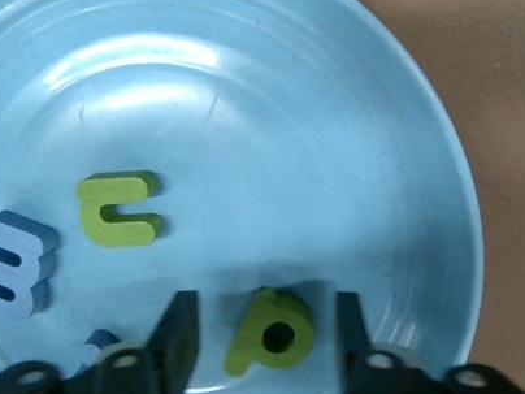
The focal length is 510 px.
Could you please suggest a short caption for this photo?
Toy letters on a plate
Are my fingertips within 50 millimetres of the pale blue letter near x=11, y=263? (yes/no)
no
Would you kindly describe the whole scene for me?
A round, light blue plate rests on a brown surface, with green and blue letter-shaped pieces on it. Two dark gripper fingers reach in from the bottom edge, with one of the green pieces between them.
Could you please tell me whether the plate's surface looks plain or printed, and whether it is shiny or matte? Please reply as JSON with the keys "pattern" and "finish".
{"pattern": "plain", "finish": "shiny"}
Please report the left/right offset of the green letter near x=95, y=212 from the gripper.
left: 54 millimetres
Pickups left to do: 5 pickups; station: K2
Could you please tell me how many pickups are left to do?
There are 5 pickups left to do.
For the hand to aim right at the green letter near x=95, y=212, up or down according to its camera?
up
